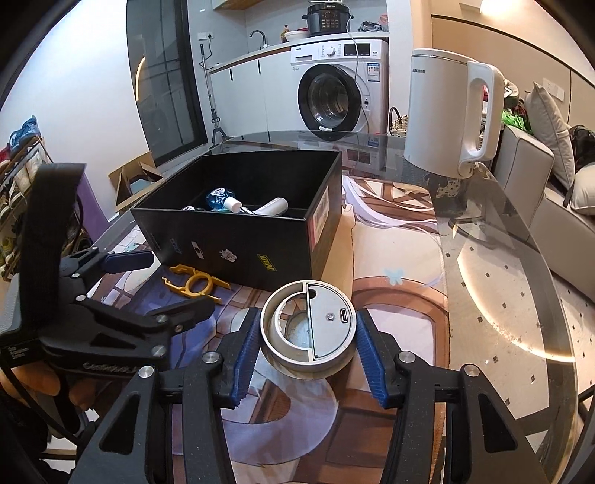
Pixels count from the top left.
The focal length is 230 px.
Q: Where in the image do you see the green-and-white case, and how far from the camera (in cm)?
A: no green-and-white case in this image
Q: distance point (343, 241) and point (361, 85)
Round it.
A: ~115 centimetres
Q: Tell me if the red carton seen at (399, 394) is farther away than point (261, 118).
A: not in this picture
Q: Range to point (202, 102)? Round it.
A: ~170 centimetres
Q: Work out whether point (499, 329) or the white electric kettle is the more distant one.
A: the white electric kettle
